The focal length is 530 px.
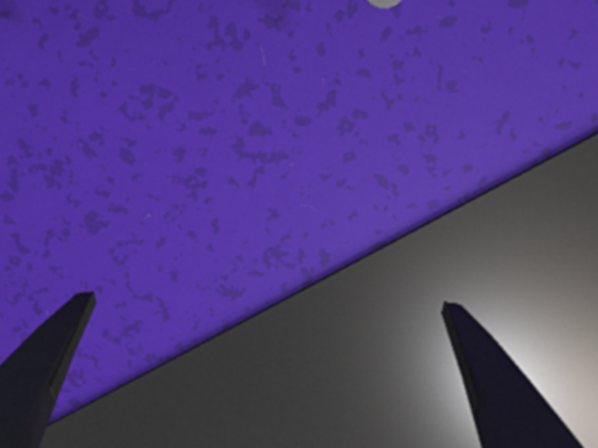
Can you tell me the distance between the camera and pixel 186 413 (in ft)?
0.939

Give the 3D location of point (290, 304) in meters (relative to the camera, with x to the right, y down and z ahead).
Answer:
(-0.004, 0.039, 0.263)

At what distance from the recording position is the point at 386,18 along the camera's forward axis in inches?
8.63

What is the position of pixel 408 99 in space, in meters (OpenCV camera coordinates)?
(0.047, -0.054, 0.231)

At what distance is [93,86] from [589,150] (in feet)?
0.718

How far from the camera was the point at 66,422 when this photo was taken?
0.944 feet

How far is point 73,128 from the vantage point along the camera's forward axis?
9.20 inches

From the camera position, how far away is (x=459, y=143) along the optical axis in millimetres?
238

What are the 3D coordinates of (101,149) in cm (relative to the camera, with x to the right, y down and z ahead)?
(-9.0, -3.4, 23.7)

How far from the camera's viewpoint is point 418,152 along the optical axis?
0.786ft

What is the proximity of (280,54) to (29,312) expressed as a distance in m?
0.180

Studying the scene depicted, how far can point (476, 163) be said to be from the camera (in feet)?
0.793

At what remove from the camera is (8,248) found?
0.254m

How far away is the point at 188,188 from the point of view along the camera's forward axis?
0.244 m
